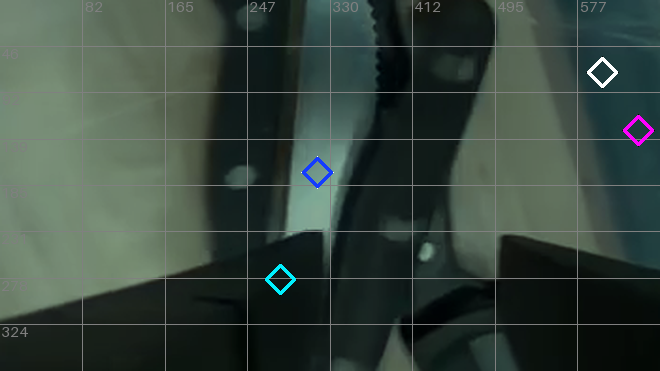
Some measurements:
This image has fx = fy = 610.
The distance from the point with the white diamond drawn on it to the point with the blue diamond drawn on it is 9 centimeters.
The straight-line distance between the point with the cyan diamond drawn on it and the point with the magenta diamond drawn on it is 14 centimeters.
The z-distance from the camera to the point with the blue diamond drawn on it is 14 centimeters.
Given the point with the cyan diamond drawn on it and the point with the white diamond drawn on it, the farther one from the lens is the point with the white diamond drawn on it.
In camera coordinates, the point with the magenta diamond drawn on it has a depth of 18 centimeters.
